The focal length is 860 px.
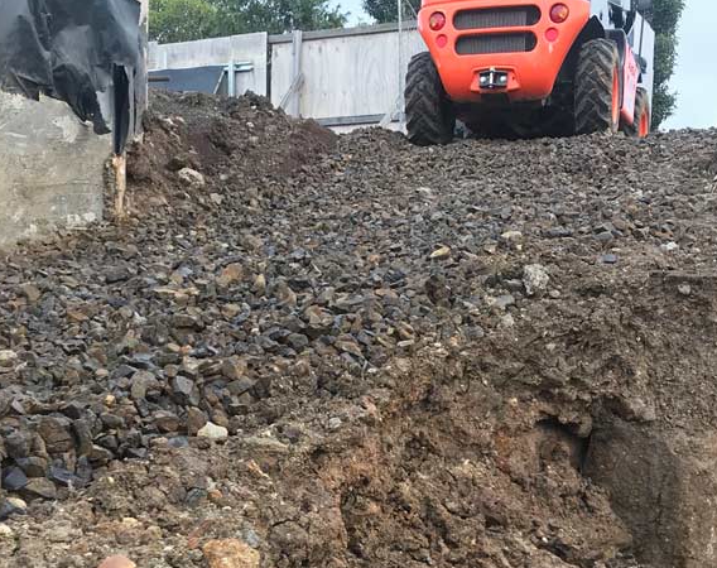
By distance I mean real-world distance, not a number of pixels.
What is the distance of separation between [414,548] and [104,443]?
3.16ft

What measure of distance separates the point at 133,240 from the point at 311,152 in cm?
241

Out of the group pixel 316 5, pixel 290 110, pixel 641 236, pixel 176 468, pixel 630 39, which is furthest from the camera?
pixel 316 5

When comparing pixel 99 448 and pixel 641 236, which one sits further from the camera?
pixel 641 236

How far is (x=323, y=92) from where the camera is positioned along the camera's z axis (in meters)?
12.0

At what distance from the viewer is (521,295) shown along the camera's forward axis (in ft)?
12.2

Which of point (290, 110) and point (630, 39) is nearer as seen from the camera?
point (630, 39)

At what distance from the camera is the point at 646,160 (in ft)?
19.5

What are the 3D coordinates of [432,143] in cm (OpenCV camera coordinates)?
(66, -126, 767)

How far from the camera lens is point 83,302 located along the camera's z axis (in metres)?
3.66

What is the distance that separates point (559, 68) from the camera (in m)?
7.15

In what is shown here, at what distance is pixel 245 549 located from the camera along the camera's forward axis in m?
2.04

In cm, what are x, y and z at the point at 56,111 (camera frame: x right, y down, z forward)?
(-174, -99, 492)

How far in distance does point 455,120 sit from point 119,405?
591 cm

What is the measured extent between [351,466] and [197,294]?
140 cm

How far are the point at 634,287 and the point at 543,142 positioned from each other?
3.32m

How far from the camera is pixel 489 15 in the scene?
7.01 meters

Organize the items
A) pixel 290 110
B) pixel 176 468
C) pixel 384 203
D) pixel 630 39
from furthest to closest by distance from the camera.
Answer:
pixel 290 110, pixel 630 39, pixel 384 203, pixel 176 468

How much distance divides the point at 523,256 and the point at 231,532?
2.39 meters

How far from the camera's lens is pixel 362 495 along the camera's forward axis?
2.63 m

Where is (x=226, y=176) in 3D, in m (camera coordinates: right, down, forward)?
(-0.98, -0.80, 6.40)

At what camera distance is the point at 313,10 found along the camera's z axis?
2029 cm
